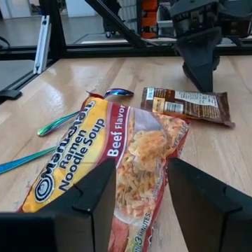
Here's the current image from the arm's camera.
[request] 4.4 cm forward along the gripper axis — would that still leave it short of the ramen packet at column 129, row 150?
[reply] yes
